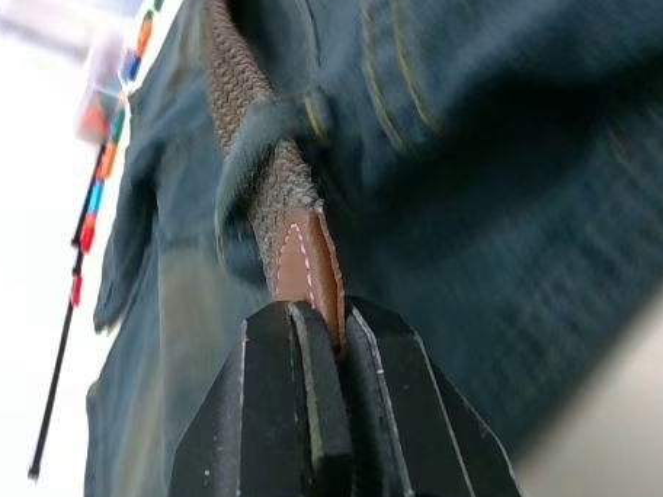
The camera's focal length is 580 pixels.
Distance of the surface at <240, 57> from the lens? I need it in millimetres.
156 mm

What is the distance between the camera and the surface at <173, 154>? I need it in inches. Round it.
13 in

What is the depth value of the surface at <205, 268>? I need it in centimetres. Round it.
26 cm

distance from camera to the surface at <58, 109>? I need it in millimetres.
750 mm

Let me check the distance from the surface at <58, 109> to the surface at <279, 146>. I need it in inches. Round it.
29 in

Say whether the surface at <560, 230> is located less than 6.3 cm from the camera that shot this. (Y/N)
N

